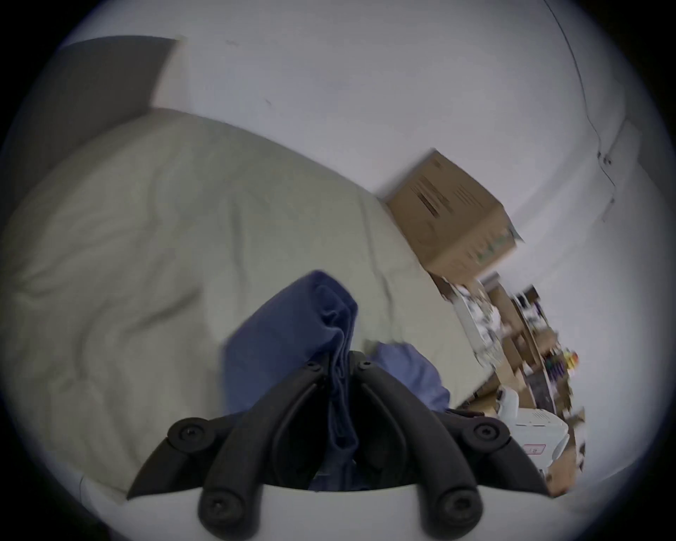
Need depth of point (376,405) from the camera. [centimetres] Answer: 6.3 cm or so.
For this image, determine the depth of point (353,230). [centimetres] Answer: About 68.9 cm from the camera.
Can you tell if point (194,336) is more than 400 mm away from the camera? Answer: no
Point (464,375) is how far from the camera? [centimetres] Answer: It's roughly 56.9 cm from the lens.
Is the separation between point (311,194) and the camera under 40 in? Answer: yes
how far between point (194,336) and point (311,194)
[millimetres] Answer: approx 597 mm
